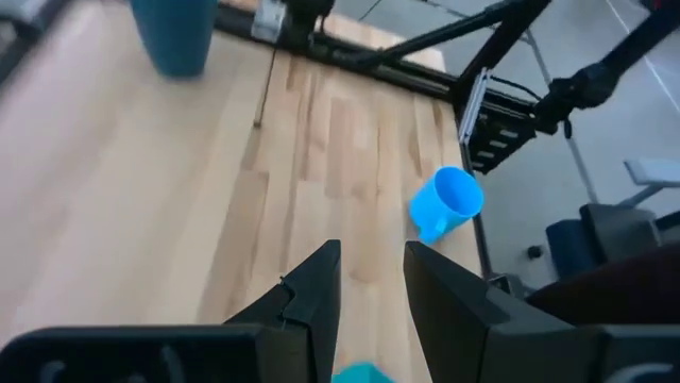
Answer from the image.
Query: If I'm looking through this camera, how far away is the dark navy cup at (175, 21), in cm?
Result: The estimated depth of the dark navy cup at (175, 21) from the camera is 30.4 cm.
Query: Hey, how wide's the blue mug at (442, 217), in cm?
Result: The real width of the blue mug at (442, 217) is roughly 7.9 cm.
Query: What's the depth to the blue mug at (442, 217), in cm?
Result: The camera is separated from the blue mug at (442, 217) by 50.1 cm.
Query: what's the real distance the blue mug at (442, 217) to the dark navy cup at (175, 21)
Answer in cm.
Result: The Euclidean distance from the blue mug at (442, 217) to the dark navy cup at (175, 21) measures 40.0 cm.
